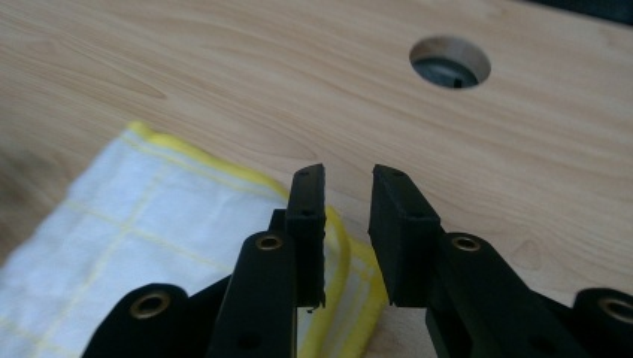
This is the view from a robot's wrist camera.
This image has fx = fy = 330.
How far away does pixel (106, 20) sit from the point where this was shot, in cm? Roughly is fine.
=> 23
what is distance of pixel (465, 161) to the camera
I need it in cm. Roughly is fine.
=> 17
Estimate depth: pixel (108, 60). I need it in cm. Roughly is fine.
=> 21
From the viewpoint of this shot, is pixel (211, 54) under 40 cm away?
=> Yes
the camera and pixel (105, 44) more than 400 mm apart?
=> No
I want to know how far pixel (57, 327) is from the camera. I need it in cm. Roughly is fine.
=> 11
